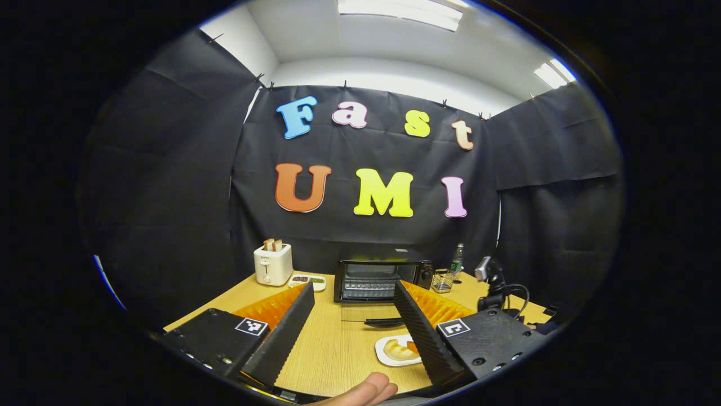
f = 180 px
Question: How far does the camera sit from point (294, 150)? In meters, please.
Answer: 0.913 meters

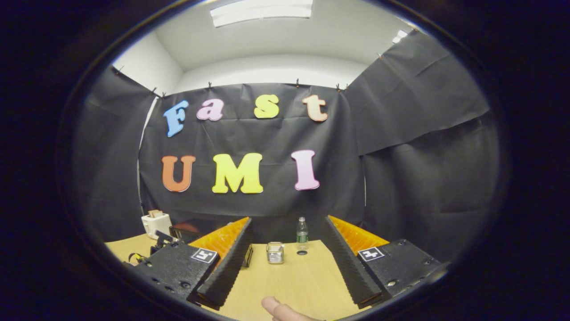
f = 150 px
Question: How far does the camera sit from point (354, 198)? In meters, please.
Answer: 0.934 meters

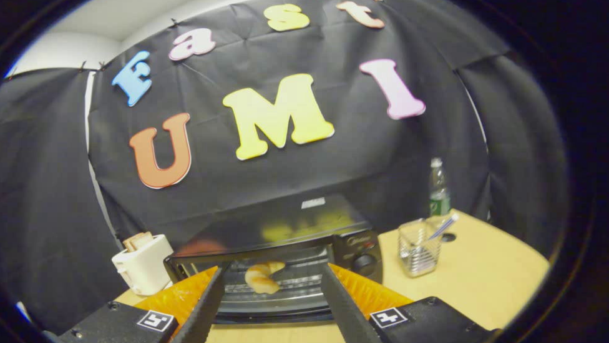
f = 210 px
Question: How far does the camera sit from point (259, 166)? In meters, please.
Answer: 0.664 meters

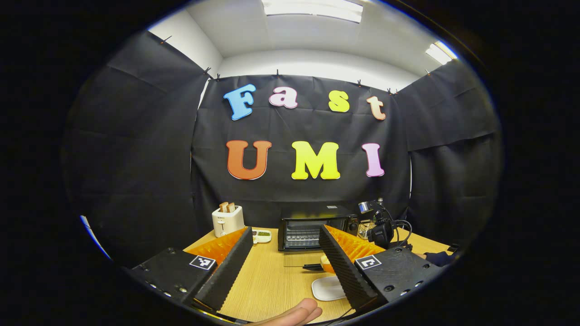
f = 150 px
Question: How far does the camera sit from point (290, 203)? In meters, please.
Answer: 0.887 meters

